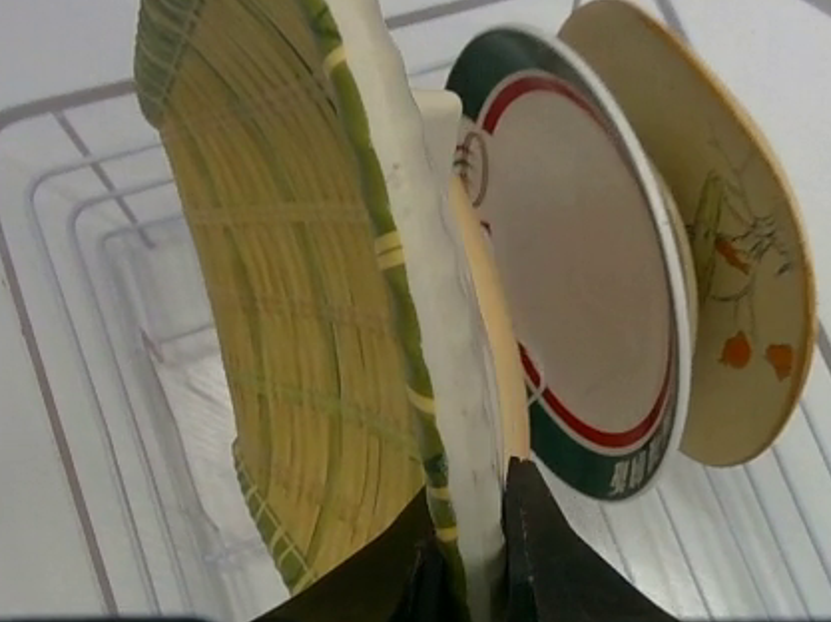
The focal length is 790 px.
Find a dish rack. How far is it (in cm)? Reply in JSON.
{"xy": [802, 533], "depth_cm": 43.9}
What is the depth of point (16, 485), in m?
0.381
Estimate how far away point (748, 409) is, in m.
0.301
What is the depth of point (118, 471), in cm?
38.9
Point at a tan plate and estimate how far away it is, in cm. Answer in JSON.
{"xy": [656, 60], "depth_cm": 27.6}
